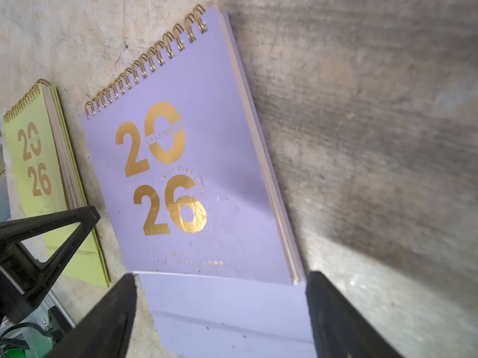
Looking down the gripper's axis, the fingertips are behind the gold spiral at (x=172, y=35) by 8 cm.
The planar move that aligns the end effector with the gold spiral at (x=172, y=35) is 3 cm left and 9 cm up.
